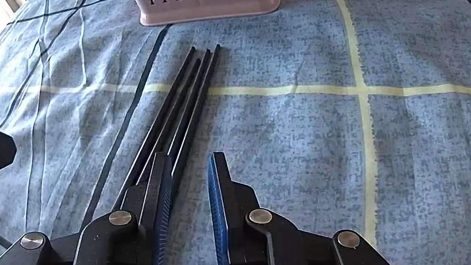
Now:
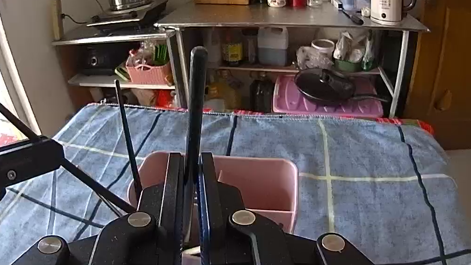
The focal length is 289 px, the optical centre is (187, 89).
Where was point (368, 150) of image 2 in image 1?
out of view
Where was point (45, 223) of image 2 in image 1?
[38, 26]
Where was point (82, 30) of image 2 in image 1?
out of view
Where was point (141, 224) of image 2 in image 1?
on the gripper
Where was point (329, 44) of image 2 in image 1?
out of view
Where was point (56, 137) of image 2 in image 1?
out of view
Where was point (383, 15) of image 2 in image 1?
out of view
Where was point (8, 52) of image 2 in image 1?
out of view
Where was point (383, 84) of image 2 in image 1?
out of view
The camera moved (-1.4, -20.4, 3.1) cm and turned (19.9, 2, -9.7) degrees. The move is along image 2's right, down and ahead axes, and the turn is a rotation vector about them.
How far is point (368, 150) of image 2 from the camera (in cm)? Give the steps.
In image 1: out of view, so can't triangulate
Estimated depth ≈ 41.8 cm
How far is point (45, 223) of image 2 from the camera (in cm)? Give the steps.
In image 1: (38, 26)
Lens distortion: too large to triangulate
Estimated depth ≈ 37.6 cm
